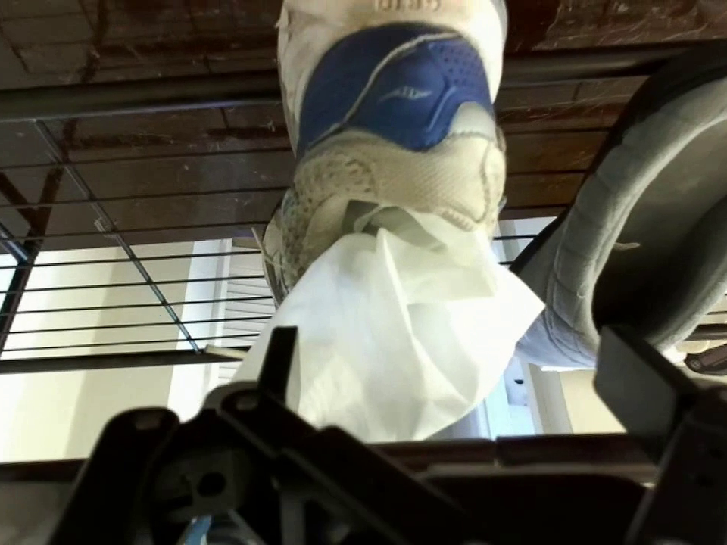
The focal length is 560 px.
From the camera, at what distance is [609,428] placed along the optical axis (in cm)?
117.3

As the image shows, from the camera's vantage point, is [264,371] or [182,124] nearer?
[264,371]

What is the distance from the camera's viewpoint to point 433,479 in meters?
0.09

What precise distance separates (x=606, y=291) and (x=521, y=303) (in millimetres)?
145

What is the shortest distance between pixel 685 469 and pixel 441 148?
109 millimetres

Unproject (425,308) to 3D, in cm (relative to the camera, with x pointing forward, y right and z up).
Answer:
(19.0, 2.1, -1.2)

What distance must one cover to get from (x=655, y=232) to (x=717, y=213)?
2.9 cm

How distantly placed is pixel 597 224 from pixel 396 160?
143 millimetres

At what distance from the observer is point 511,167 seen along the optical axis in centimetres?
52.3

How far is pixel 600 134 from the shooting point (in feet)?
1.59

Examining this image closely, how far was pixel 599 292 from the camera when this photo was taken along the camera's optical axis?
13.03 inches

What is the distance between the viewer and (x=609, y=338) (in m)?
0.15

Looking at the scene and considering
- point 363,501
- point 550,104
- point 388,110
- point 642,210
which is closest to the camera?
point 363,501

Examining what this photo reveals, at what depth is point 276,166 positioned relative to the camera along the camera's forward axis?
0.51 metres

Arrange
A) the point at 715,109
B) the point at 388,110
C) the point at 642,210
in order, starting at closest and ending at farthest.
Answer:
the point at 388,110 < the point at 715,109 < the point at 642,210

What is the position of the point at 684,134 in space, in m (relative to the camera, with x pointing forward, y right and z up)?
(0.227, 0.128, 0.055)

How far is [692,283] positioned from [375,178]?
0.670 ft

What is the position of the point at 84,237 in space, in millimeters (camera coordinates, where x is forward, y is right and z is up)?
(575, -293, 37)

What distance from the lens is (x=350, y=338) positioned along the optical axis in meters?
0.18

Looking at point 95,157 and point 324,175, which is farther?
point 95,157

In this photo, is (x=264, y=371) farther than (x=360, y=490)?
Yes

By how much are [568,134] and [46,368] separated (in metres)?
0.51

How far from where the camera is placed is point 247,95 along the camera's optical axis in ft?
0.84
